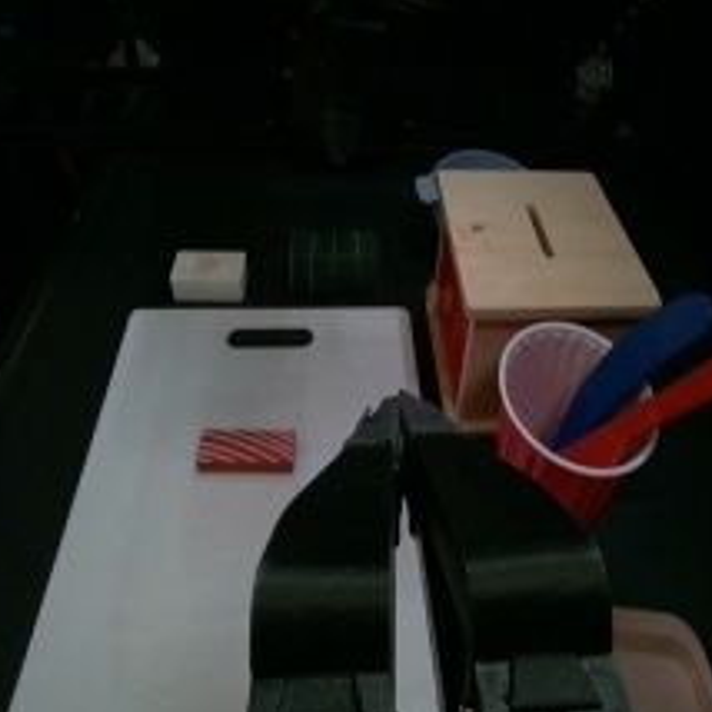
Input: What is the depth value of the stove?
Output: No stove visible
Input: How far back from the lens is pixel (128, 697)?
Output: 33.3 cm
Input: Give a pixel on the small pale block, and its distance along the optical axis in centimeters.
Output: (207, 271), 56.4 cm
